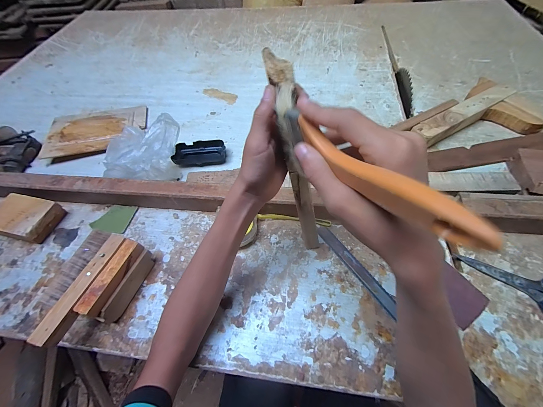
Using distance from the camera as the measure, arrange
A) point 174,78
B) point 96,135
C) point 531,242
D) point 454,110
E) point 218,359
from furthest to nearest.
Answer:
point 174,78 → point 96,135 → point 454,110 → point 531,242 → point 218,359

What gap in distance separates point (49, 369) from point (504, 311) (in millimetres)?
1389

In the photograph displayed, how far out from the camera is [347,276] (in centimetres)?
35.7

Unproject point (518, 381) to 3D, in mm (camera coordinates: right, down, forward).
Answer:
(291, 209, 276)

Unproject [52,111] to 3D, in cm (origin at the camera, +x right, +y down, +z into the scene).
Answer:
(-60.8, -25.6, 65.3)

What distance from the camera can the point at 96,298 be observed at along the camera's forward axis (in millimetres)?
309

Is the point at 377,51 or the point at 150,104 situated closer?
the point at 150,104

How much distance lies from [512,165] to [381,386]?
17.92 inches

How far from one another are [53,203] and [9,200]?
0.12m

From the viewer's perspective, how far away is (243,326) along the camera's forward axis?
331mm

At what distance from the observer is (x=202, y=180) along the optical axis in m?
0.45

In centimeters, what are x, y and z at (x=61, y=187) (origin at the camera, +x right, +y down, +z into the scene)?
(-38.6, -3.0, 43.2)

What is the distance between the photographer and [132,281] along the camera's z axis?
350 millimetres

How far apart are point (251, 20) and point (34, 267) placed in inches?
39.31

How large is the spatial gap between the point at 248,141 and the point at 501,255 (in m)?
0.42

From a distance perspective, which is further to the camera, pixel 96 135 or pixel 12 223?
pixel 96 135

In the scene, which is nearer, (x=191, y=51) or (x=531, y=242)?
(x=531, y=242)

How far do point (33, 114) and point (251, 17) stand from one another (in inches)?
31.23

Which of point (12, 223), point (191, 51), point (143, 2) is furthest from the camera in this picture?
point (143, 2)

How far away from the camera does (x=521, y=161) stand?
1.361 feet

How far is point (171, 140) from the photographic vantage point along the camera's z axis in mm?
453

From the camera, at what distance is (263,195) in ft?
0.86

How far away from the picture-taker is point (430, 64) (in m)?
0.66
